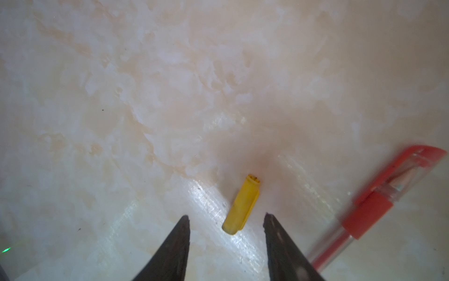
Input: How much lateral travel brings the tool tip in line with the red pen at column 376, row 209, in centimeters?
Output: Right: 9.6 centimeters
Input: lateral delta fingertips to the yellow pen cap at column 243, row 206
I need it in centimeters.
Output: Right: 1.2 centimeters
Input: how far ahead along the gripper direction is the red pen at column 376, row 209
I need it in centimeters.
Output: About 0.8 centimeters
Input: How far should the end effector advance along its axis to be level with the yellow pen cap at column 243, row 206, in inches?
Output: About 0.8 inches
